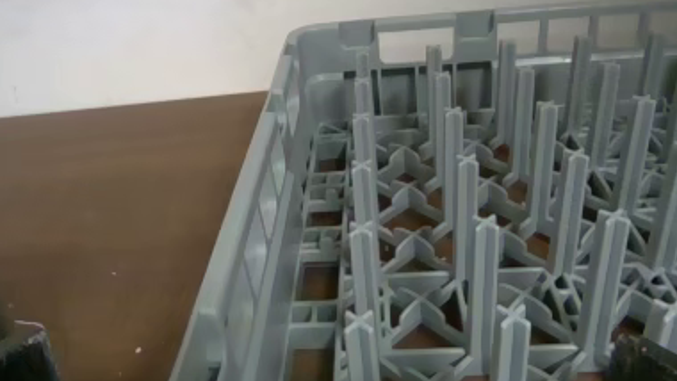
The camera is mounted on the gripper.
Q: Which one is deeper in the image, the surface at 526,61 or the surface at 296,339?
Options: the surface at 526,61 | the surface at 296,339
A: the surface at 526,61
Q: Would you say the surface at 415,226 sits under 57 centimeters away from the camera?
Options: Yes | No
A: Yes
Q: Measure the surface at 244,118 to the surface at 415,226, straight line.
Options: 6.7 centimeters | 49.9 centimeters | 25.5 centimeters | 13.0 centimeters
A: 25.5 centimeters
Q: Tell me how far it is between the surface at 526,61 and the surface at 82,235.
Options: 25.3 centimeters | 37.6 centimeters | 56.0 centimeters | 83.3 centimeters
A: 37.6 centimeters
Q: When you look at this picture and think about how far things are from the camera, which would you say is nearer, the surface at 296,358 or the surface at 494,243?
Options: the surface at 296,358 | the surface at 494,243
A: the surface at 494,243
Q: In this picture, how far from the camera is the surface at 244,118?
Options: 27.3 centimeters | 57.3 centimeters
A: 57.3 centimeters
